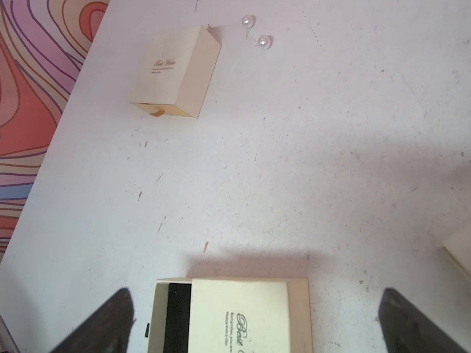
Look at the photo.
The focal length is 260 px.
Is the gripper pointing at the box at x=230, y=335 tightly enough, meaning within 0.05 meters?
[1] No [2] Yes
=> 1
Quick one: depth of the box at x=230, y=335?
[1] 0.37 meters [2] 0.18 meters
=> 2
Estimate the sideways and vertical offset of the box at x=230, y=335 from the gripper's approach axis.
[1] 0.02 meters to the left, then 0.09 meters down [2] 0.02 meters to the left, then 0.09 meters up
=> 1
